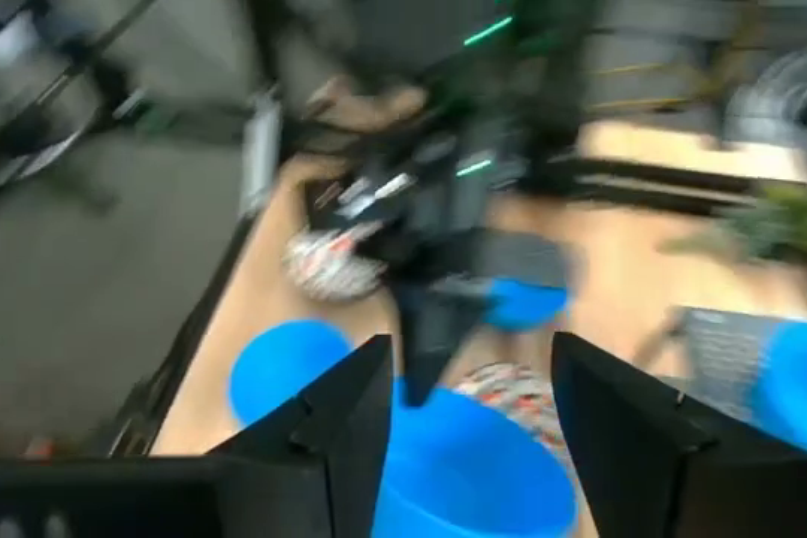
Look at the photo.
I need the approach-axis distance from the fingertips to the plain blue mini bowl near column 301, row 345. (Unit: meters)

0.343 meters

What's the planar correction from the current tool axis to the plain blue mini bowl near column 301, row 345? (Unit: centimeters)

left 14.6 centimeters / down 19.0 centimeters

